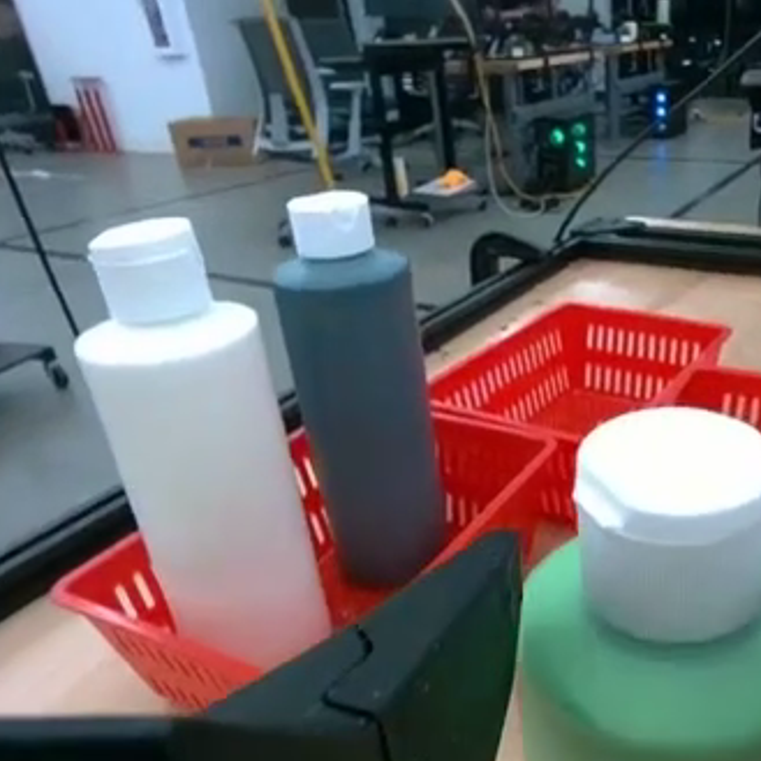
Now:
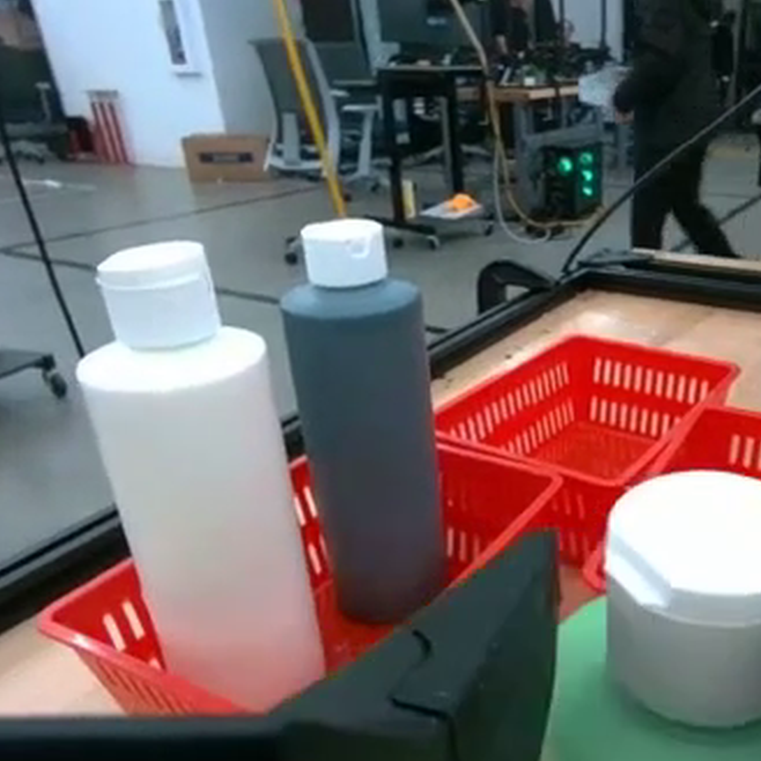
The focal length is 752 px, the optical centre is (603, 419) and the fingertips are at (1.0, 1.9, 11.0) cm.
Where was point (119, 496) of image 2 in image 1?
[123, 471]
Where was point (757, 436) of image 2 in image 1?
[748, 394]
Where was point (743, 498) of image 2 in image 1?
[706, 429]
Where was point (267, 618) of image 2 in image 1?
[272, 585]
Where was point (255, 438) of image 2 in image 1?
[251, 410]
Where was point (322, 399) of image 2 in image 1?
[315, 369]
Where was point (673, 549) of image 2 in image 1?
[636, 476]
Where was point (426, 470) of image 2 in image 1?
[422, 438]
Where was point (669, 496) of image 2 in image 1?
[636, 428]
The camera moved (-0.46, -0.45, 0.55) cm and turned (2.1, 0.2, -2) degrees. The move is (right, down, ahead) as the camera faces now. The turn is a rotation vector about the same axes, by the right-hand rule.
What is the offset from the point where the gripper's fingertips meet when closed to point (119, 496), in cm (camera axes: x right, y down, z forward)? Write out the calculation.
Match in image 1: (123, 471)
Lens distortion: small, but the point shifts too little to triangulate reliably
Depth: about 21.4 cm
Right of the camera = (x - centre x) * depth / focal length = (119 - 603) * 21.4 / 752 = -13.8 cm
Down from the camera = (y - centre y) * depth / focal length = (496 - 419) * 21.4 / 752 = 2.2 cm
From the fingertips = (right, down, depth) - fingertips = (-13.8, 2.2, 21.4) - (1.0, 1.9, 11.0) = (-14.8, 0.3, 10.4) cm
Between the fingers? no
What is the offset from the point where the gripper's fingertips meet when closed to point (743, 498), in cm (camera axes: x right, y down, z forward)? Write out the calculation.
Match in image 1: (706, 429)
Lens distortion: small
Without the rotation = (706, 429) rotated by (-2.1, -0.2, 2) degrees = (703, 460)
Shift in x = 703 - 743 = -40 px
Pixels from centre = 703 - 603 = 100 px
Depth = (focal length * move right - pixels from centre * move ahead) / shift = (752 * (-0.46) - 100 * 0.55) / (-40) = (-345.92 - 55) / (-40) = -400.92 / (-40) = 10.0 cm
Right of the camera = (x - centre x) * depth / focal length = (743 - 603) * 10.0 / 752 = 1.9 cm
Down from the camera = (y - centre y) * depth / focal length = (498 - 419) * 10.0 / 752 = 1.1 cm
From the fingertips = (right, down, depth) - fingertips = (1.9, 1.1, 10.0) - (1.0, 1.9, 11.0) = (0.9, -0.8, -1.0) cm
Between the fingers? maybe
